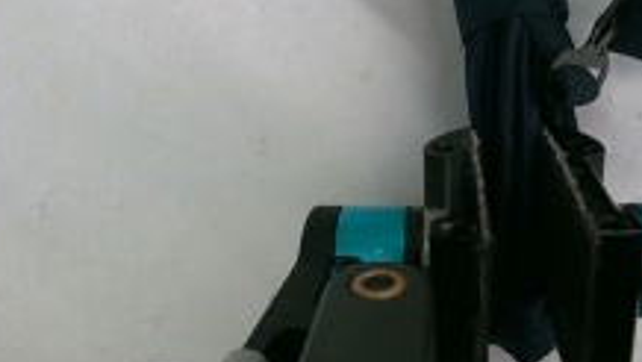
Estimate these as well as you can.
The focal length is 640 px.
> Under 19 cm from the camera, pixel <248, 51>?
yes
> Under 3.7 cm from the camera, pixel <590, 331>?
no
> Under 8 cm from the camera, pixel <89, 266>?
no
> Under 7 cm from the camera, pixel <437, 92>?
no
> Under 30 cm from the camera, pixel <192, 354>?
yes
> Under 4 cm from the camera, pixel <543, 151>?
no
